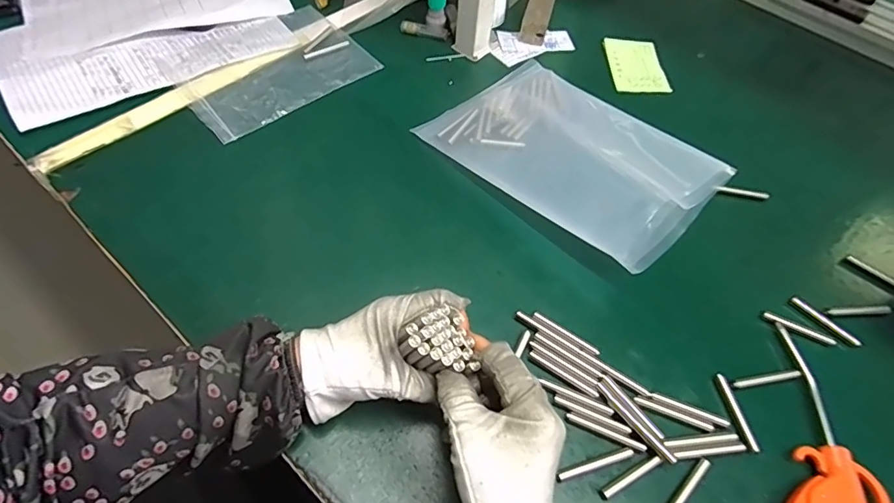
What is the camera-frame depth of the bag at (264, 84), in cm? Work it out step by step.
Opposite edges: (189, 108), (344, 33)
Actual span parallel to the image plane ≈ 19.4 cm
Apparent span = √((344 - 189)² + (108 - 33)²) = 172 px
Focal length ≈ 500 px
Distance from the camera = focal length · actual span / apparent span = 500 · 19.4 / 172 = 56.4 cm
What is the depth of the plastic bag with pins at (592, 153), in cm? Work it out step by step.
Opposite edges: (411, 131), (734, 174)
Actual span parallel to the image plane ≈ 32.0 cm
Apparent span = √((734 - 411)² + (174 - 131)²) = 326 px
Distance from the camera = focal length · actual span / apparent span = 500 · 32.0 / 326 = 49.1 cm
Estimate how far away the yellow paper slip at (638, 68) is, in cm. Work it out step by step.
Opposite edges: (604, 38), (672, 92)
Actual span parallel to the image plane ≈ 10.8 cm
Apparent span = √((672 - 604)² + (92 - 38)²) = 87 px
Distance from the camera = focal length · actual span / apparent span = 500 · 10.8 / 87 = 62.1 cm
